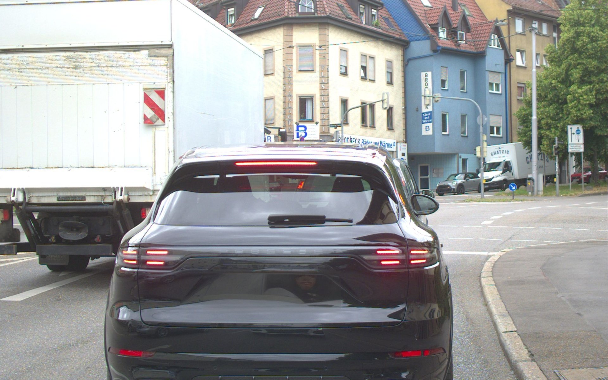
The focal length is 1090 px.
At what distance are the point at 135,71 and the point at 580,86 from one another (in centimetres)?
5415

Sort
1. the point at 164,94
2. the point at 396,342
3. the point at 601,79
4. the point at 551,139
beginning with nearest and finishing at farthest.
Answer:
the point at 396,342 < the point at 164,94 < the point at 601,79 < the point at 551,139

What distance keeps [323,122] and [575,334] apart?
6029 centimetres

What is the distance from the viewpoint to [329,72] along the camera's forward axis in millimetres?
69072

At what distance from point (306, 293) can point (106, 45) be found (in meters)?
7.99

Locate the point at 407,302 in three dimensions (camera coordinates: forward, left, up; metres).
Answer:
(5.63, -0.55, -0.60)

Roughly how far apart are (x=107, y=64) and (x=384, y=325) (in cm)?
794

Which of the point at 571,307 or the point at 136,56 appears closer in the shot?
the point at 571,307

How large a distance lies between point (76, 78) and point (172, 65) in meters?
1.17

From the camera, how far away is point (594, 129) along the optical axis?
206 ft

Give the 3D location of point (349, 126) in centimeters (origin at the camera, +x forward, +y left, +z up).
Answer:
(7050, -309, 383)

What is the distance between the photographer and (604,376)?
7.33 m

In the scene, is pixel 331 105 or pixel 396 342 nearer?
pixel 396 342

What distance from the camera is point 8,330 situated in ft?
33.3

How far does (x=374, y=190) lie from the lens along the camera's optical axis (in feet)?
18.1

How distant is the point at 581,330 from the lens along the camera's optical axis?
9.14m

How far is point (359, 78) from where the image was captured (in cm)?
7181

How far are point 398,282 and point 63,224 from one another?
325 inches

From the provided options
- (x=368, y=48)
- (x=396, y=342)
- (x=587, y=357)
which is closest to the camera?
(x=396, y=342)

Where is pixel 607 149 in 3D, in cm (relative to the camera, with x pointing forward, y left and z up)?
(6551, -1843, 219)

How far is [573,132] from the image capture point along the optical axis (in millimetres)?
63870

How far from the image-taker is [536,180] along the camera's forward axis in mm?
63205

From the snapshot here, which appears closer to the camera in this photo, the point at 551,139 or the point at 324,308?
the point at 324,308
